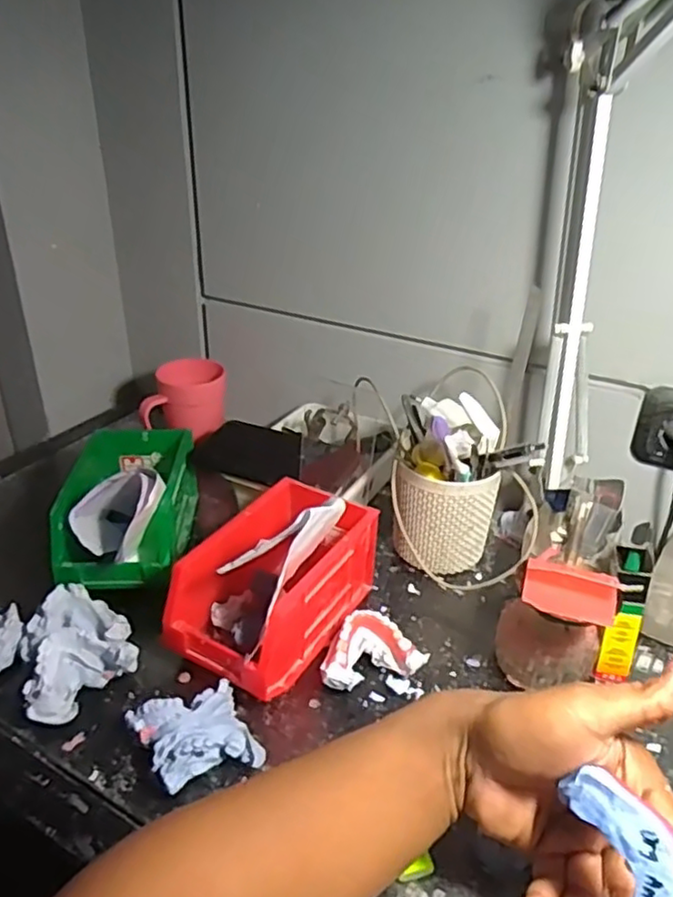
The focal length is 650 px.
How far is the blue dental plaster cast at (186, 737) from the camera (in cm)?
45.3
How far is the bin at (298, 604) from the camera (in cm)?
54.2
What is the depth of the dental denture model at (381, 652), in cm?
52.3
